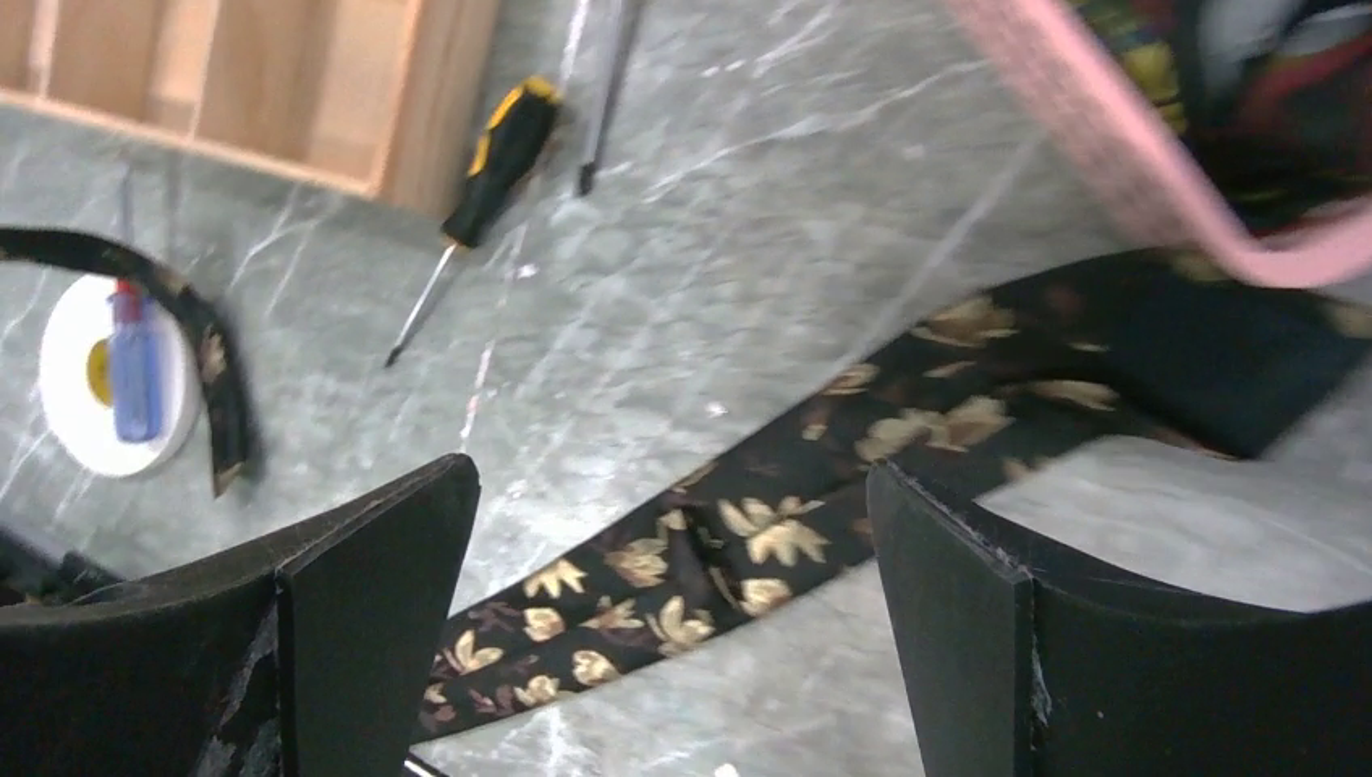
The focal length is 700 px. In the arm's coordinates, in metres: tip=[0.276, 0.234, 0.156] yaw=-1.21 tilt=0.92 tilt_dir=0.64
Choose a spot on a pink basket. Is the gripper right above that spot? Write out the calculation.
Pink basket: at (1283, 263)
Going straight down, the gripper lands at: (812, 430)
Offset right in the image ≈ 0.133 m
Offset up in the image ≈ 0.048 m
Image right, in the arm's axes = (cos(yaw), sin(yaw)) = (cos(-1.21), sin(-1.21)) = (0.353, -0.936)
Image up, in the arm's axes = (-sin(yaw), cos(yaw)) = (0.936, 0.353)
Move = offset right × image right + offset up × image up = 0.133 × (0.353, -0.936) + 0.048 × (0.936, 0.353) = (0.092, -0.108) m
Goal = tip + move = (0.276, 0.234) + (0.092, -0.108) = (0.368, 0.126) m
Distance to move = √(0.092² + (-0.108)²) = 0.142 m
Lined up (within 0.02 m)? 0.142 ≥ 0.02, so no
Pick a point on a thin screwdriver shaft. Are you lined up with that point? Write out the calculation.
Thin screwdriver shaft: at (402, 340)
Going straight down, the gripper lands at: (812, 430)
Offset right in the image ≈ -0.206 m
Offset up in the image ≈ 0.041 m
Image right, in the arm's axes = (cos(yaw), sin(yaw)) = (cos(-1.21), sin(-1.21)) = (0.353, -0.936)
Image up, in the arm's axes = (-sin(yaw), cos(yaw)) = (0.936, 0.353)
Move = offset right × image right + offset up × image up = -0.206 × (0.353, -0.936) + 0.041 × (0.936, 0.353) = (-0.034, 0.207) m
Goal = tip + move = (0.276, 0.234) + (-0.034, 0.207) = (0.242, 0.441) m
Distance to move = √((-0.034)² + 0.207²) = 0.210 m
Lined up (within 0.02 m)? 0.210 ≥ 0.02, so no
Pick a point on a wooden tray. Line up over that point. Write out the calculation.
Wooden tray: at (316, 89)
Going straight down, the gripper lands at: (812, 430)
Offset right in the image ≈ -0.255 m
Offset up in the image ≈ 0.172 m
Image right, in the arm's axes = (cos(yaw), sin(yaw)) = (cos(-1.21), sin(-1.21)) = (0.353, -0.936)
Image up, in the arm's axes = (-sin(yaw), cos(yaw)) = (0.936, 0.353)
Move = offset right × image right + offset up × image up = -0.255 × (0.353, -0.936) + 0.172 × (0.936, 0.353) = (0.071, 0.299) m
Goal = tip + move = (0.276, 0.234) + (0.071, 0.299) = (0.347, 0.533) m
Distance to move = √(0.071² + 0.299²) = 0.307 m
Lined up before the move (within 0.02 m)? 0.307 ≥ 0.02, so no
